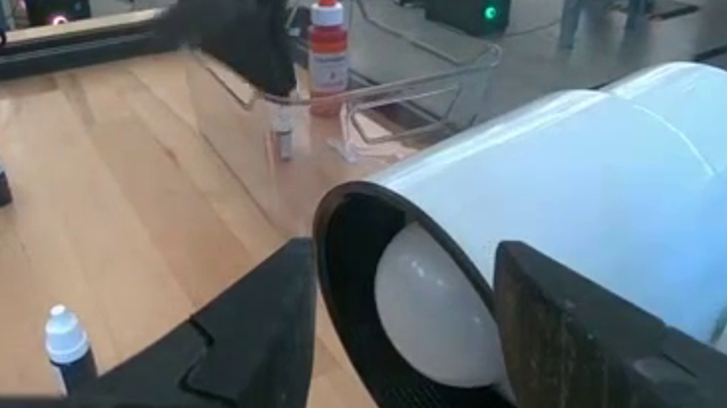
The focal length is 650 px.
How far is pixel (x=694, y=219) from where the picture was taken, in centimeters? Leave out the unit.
18.7
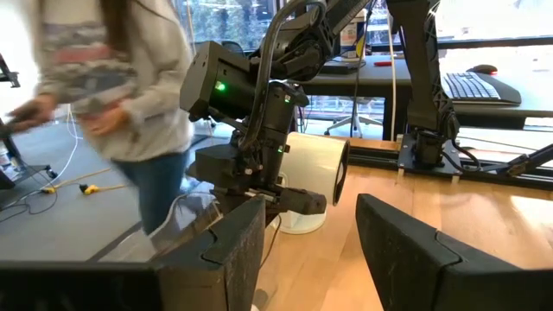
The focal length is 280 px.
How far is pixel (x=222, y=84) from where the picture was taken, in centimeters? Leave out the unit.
28.1
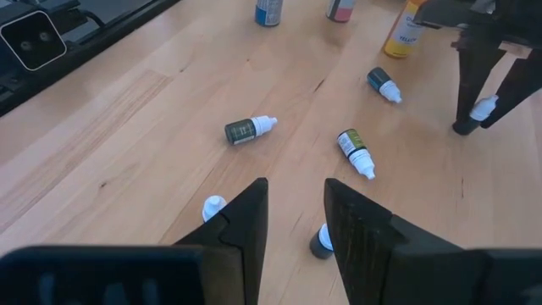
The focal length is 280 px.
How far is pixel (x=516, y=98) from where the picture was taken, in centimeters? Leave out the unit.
25.2
